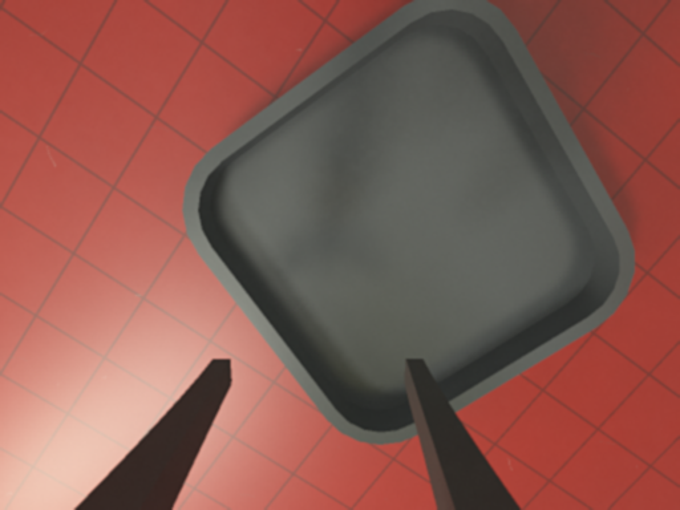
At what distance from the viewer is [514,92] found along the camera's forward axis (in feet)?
0.707

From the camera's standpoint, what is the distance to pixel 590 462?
0.883ft

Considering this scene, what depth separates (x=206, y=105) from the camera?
0.736 ft

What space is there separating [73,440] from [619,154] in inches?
14.02

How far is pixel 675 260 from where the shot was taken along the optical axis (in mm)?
243

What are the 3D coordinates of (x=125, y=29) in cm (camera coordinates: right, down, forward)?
(-10.8, -11.3, 21.7)

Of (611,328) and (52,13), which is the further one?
(611,328)

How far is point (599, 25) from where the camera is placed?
218 mm

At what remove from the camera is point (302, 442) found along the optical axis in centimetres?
26.5

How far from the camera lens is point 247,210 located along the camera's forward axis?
0.232 metres

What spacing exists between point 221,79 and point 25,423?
9.25 inches

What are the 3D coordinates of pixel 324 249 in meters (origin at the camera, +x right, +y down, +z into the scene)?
(-0.008, -0.003, 0.237)

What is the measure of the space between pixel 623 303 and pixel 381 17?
8.14 inches

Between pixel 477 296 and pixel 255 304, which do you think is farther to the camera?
pixel 477 296

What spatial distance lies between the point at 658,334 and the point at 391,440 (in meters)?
0.168

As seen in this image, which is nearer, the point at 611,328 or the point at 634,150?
the point at 634,150

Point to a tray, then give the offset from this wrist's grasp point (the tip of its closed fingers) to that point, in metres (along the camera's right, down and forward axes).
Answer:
(412, 219), offset (0.048, -0.063, 0.071)

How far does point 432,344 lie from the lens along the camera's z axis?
0.249 metres
